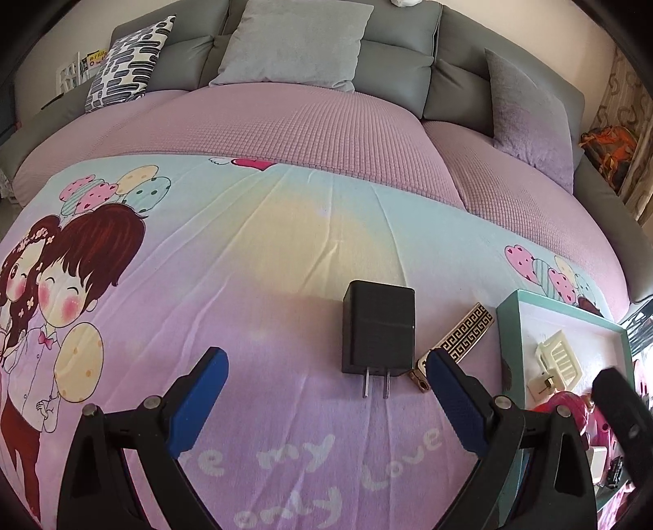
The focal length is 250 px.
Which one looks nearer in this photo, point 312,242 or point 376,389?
point 376,389

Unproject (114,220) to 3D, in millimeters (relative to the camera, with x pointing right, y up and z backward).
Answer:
(-208, 60, -177)

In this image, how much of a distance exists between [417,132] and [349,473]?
56.6 cm

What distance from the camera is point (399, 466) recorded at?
0.364 feet

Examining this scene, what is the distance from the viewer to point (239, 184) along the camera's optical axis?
0.226m

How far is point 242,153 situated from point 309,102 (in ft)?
0.770

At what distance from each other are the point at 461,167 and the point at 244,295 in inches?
18.59

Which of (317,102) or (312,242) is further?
(317,102)

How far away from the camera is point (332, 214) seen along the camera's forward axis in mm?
215

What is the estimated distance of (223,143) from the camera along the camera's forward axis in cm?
29.7

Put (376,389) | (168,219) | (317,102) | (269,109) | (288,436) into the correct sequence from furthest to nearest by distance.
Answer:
1. (317,102)
2. (269,109)
3. (168,219)
4. (376,389)
5. (288,436)

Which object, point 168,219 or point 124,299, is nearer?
point 124,299

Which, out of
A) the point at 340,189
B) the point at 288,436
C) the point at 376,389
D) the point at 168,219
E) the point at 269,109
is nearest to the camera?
the point at 288,436

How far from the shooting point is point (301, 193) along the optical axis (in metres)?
0.227

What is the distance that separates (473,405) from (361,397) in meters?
0.079

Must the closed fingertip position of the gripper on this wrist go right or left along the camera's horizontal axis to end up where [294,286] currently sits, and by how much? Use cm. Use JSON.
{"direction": "left", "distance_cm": 2.1}

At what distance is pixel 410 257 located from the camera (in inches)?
7.84

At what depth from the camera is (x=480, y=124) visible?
0.567 meters

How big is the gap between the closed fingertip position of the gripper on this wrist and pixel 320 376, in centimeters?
2.3

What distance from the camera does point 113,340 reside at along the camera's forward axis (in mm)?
123

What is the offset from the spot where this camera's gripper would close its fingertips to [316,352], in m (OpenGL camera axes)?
(-0.005, -0.009, -0.016)

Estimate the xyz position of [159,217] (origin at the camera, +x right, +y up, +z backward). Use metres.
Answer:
(-0.152, 0.058, -0.188)

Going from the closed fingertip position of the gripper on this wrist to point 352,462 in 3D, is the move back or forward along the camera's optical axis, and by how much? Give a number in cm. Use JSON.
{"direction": "back", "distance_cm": 1.9}

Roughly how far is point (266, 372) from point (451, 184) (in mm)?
383

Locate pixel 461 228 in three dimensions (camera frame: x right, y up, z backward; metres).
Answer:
(0.147, 0.057, -0.238)

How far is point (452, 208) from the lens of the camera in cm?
26.5

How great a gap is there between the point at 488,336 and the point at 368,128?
0.374 m
